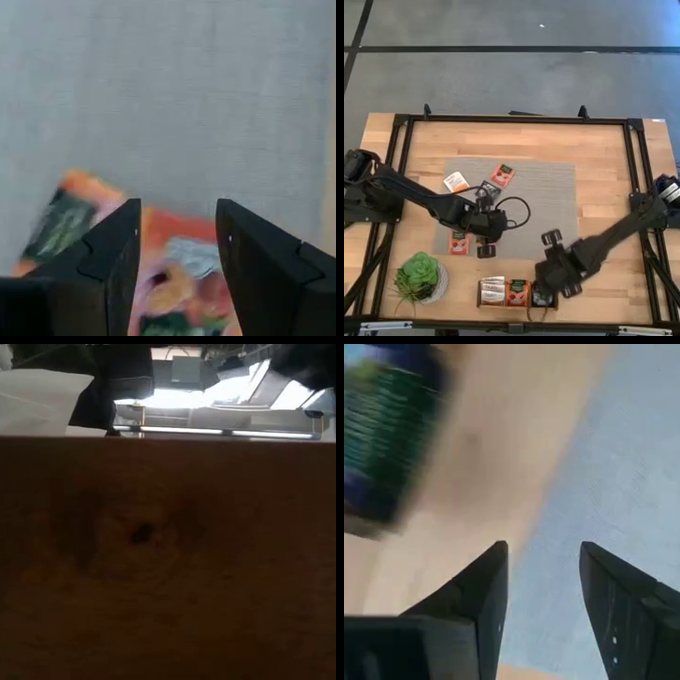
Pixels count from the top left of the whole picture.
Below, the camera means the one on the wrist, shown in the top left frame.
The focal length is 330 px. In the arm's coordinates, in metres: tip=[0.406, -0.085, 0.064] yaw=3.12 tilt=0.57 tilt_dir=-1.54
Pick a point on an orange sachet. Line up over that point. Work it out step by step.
Orange sachet: at (183, 265)
Where the gripper would land: (162, 221)
Offset right in the picture ≈ 0.012 m
Offset up in the picture ≈ -0.026 m
Picture right, in the arm's axes = (cos(yaw), sin(yaw)) = (cos(3.12), sin(3.12)) = (-1.000, 0.022)
Picture up, in the arm's axes = (-sin(yaw), cos(yaw)) = (-0.022, -1.000)
Move = offset right × picture right + offset up × picture up = 0.012 × (-1.000, 0.022) + (-0.026) × (-0.022, -1.000) = (-0.011, 0.026) m
Goal = tip + move = (0.406, -0.085) + (-0.011, 0.026) = (0.395, -0.059) m
Distance to move = √((-0.011)² + 0.026²) = 0.028 m
Lined up to begin with (within 0.02 m)? 0.028 ≥ 0.02, so no
